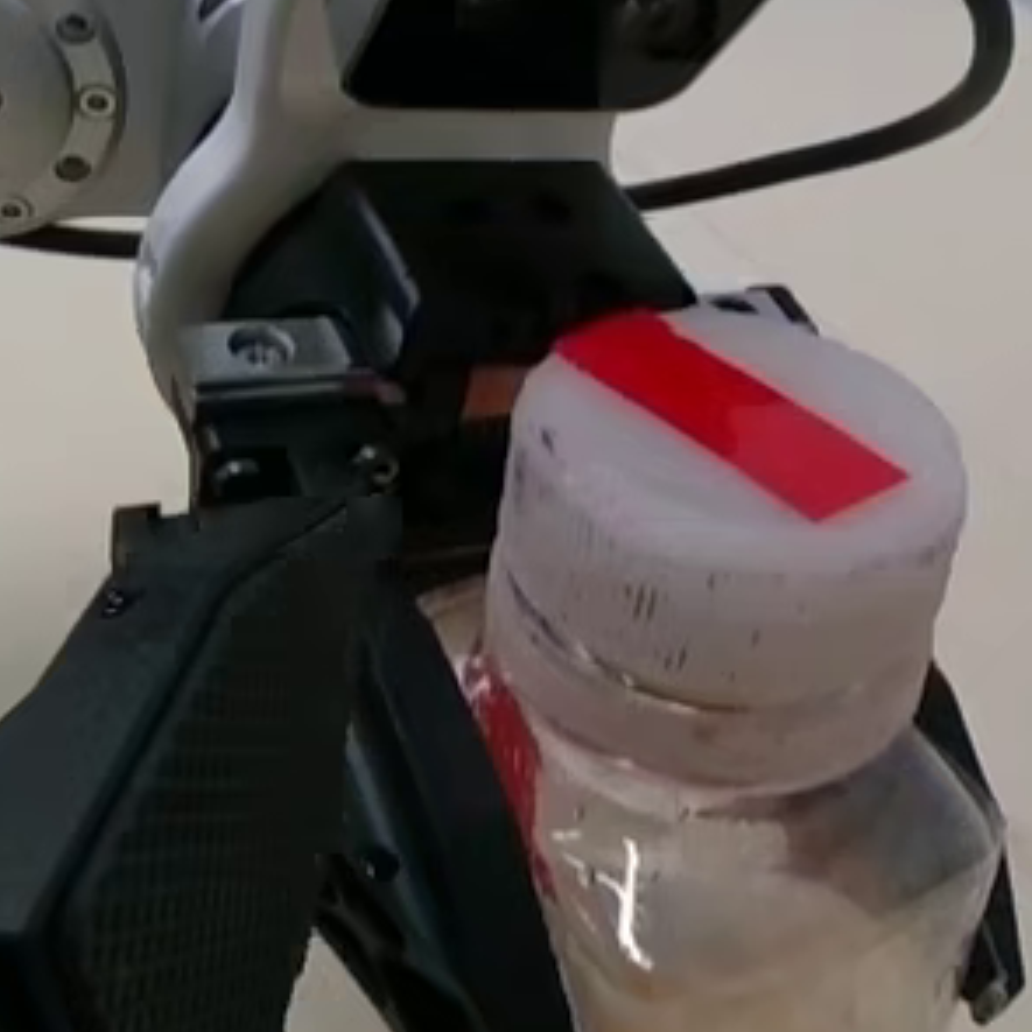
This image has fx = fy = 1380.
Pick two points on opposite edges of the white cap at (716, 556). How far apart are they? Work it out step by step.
Actual size ≈ 4.2 cm
Opposite edges: (666, 770), (773, 321)
Size in pixels = sqrt((773 - 666)^2 + (770 - 321)^2) = 462 px
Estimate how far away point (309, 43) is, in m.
0.15
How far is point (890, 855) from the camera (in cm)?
12.5
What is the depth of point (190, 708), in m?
0.07
